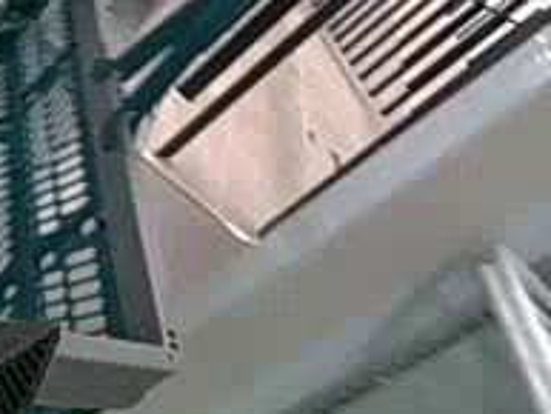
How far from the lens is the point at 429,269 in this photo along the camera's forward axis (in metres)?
0.309

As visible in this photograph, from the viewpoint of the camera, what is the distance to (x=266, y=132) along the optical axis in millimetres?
1747

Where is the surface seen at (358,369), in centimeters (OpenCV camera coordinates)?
(4.5, 8.9, 35.0)

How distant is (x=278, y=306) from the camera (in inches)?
12.77

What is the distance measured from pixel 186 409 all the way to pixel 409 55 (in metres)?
3.741

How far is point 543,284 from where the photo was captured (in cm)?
31.1

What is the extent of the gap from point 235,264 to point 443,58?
3.608 meters

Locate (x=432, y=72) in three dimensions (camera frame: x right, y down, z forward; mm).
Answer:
(941, -810, 3671)

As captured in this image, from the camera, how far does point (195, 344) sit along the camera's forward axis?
0.339 metres

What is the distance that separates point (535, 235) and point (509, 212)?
0.065 ft

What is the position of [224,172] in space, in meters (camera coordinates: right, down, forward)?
(-0.114, -0.078, 1.372)

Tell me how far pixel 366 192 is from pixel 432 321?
8.2 cm

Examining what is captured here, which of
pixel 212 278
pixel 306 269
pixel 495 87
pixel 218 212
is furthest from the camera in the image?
pixel 218 212

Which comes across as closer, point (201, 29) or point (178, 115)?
point (201, 29)

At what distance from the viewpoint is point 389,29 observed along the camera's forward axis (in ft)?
13.406

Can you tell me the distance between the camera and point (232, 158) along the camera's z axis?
4.782ft

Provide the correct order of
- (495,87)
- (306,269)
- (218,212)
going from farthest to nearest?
(218,212) > (306,269) > (495,87)

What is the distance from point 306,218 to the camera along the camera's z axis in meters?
0.318

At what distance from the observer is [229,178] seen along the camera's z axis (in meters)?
1.379

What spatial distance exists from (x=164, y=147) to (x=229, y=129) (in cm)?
36.6

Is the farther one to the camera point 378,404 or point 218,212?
point 218,212

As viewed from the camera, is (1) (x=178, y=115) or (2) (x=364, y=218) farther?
(1) (x=178, y=115)

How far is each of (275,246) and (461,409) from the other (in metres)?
0.153
